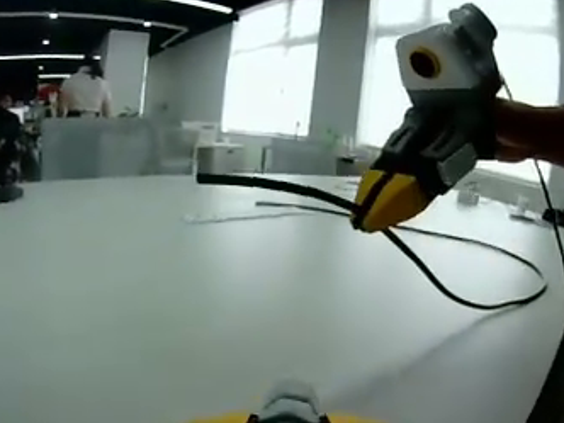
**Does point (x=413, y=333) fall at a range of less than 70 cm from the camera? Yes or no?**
Yes

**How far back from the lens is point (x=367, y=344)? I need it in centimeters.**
About 30.2 cm

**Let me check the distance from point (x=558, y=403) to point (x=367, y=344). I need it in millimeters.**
About 194 mm

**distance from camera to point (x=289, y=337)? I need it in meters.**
About 0.303 m

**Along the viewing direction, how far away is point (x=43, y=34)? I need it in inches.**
About 201.2 in

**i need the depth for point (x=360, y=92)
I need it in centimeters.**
About 318.6 cm

